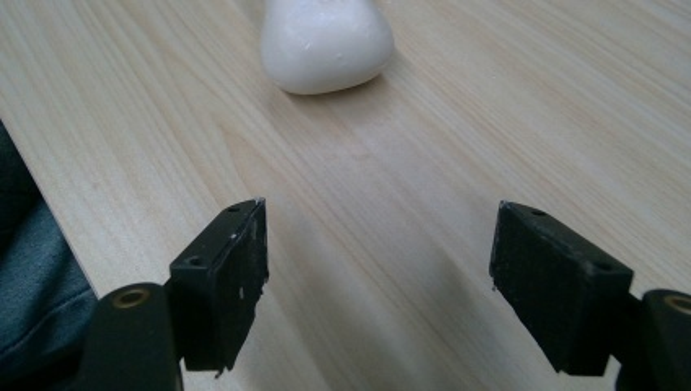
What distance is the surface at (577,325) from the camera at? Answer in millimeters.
Estimated at 66 mm.
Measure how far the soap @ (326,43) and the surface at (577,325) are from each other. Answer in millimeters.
They're about 111 mm apart.
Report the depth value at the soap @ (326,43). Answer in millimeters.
126 mm, roughly.
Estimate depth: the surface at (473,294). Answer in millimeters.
Somewhere near 121 mm.
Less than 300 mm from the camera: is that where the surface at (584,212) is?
yes
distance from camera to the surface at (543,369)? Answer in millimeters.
Roughly 113 mm from the viewpoint.
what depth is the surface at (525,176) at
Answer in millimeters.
Close to 138 mm.
